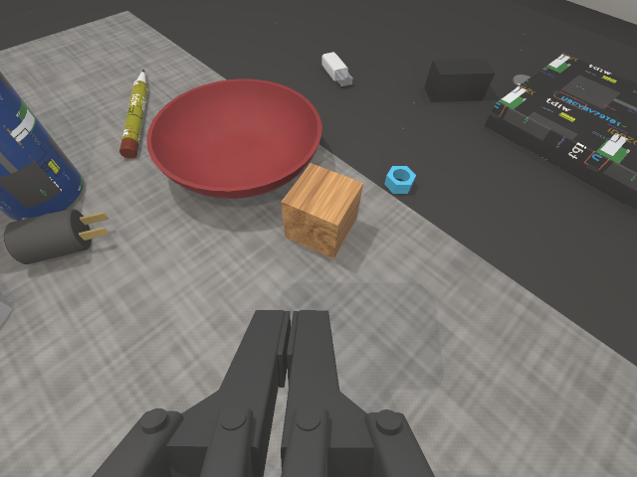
Tell me if the bowl at (x=235, y=137) is beyond 12 cm from the camera. yes
How far back from the lens is the plug at (x=52, y=236), in cm? Use a full sentence. Relative to the camera, the plug at (x=52, y=236) sits at a depth of 20.0 cm.
What distance is the block at (x=321, y=210) from the camera at, in cm? Use a full sentence. From the viewpoint of this photo, the block at (x=321, y=210) is 19.8 cm away.
So how far away from us is the point at (x=203, y=200) in this picture, in cm? Use a full sentence. The point at (x=203, y=200) lies at roughly 24.8 cm from the camera.
the depth at the coin at (x=520, y=79), in cm? Use a full sentence. From the lens, the coin at (x=520, y=79) is about 34.6 cm away.
From this vantage point, how far off is the marker at (x=134, y=118), in cm? Use a full sentence. From the viewpoint of this photo, the marker at (x=134, y=118) is 28.1 cm away.
Work out how far the point at (x=103, y=403) is from the camera's viewpoint. (Unit: cm) Use a full sentence. Seen from the camera, the point at (x=103, y=403) lies at a depth of 17.2 cm.
Find the depth of the nut at (x=402, y=175). (Unit: cm) Use a full sentence. The image puts the nut at (x=402, y=175) at a depth of 26.2 cm.
